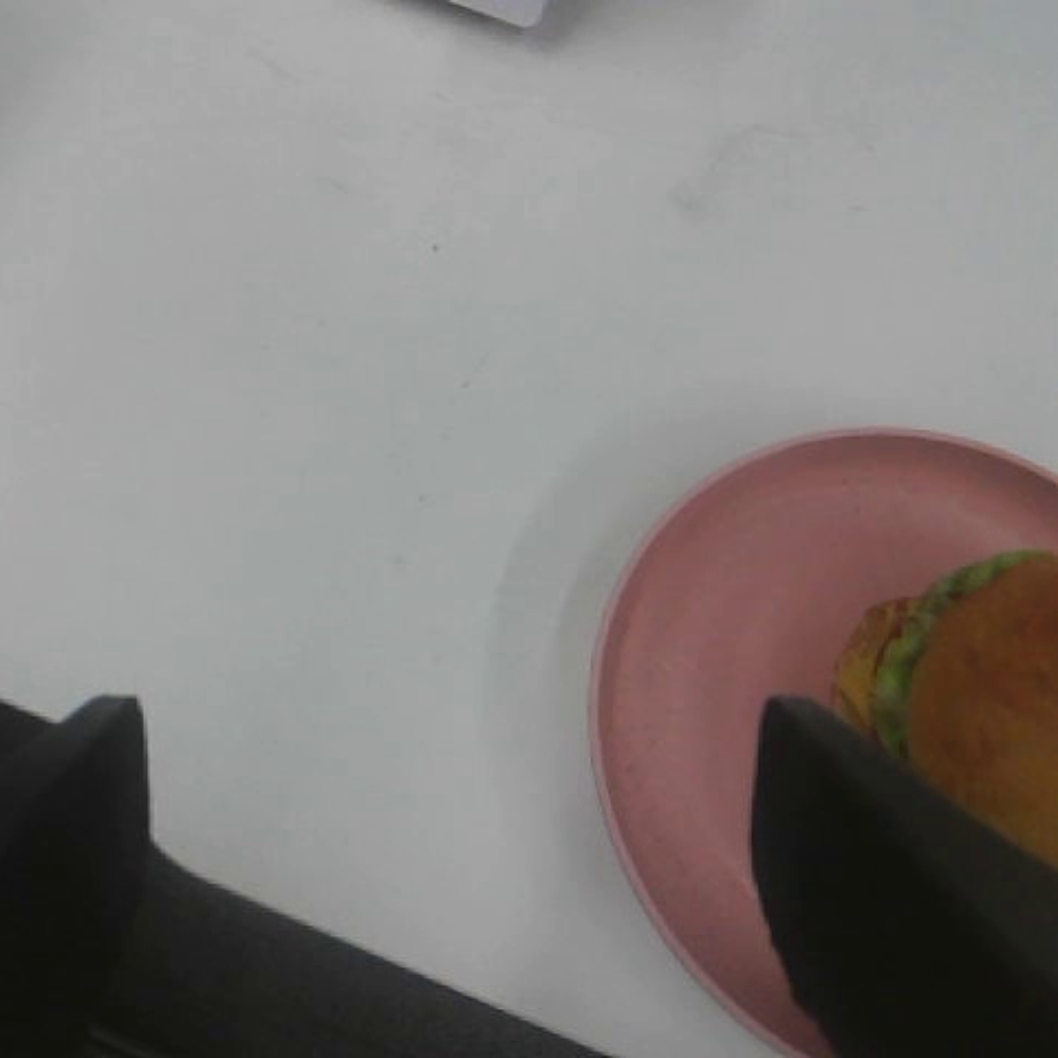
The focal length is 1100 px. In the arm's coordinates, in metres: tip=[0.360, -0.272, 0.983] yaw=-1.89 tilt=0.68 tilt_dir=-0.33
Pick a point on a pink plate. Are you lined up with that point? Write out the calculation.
Pink plate: pixel (719, 642)
Spot straight below the gripper: (432, 821)
Gap right in the picture ~ 0.093 m
Gap up in the picture ~ 0.055 m
Picture right, in the arm's axes = (cos(yaw), sin(yaw)) = (cos(-1.89), sin(-1.89)) = (-0.314, -0.949)
Picture up, in the arm's axes = (-sin(yaw), cos(yaw)) = (0.949, -0.314)
Move = gap right * picture right + gap up * picture up = 0.093 * (-0.314, -0.949) + 0.055 * (0.949, -0.314) = (0.023, -0.106) m
Goal = tip + move = (0.360, -0.272) + (0.023, -0.106) = (0.383, -0.378) m
Length of the move = sqrt(0.023**2 + (-0.106)**2) = 0.108 m
Lined up (within 0.02 m)? 0.108 >= 0.02, so no
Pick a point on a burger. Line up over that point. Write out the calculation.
Burger: pixel (1037, 706)
Spot straight below the gripper: (432, 821)
Gap right in the picture ~ 0.146 m
Gap up in the picture ~ 0.025 m
Picture right, in the arm's axes = (cos(yaw), sin(yaw)) = (cos(-1.89), sin(-1.89)) = (-0.314, -0.949)
Picture up, in the arm's axes = (-sin(yaw), cos(yaw)) = (0.949, -0.314)
Move = gap right * picture right + gap up * picture up = 0.146 * (-0.314, -0.949) + 0.025 * (0.949, -0.314) = (-0.022, -0.146) m
Goal = tip + move = (0.360, -0.272) + (-0.022, -0.146) = (0.338, -0.418) m
Length of the move = sqrt((-0.022)**2 + (-0.146)**2) = 0.148 m
Lined up to begin with (within 0.02 m)? 0.148 >= 0.02, so no
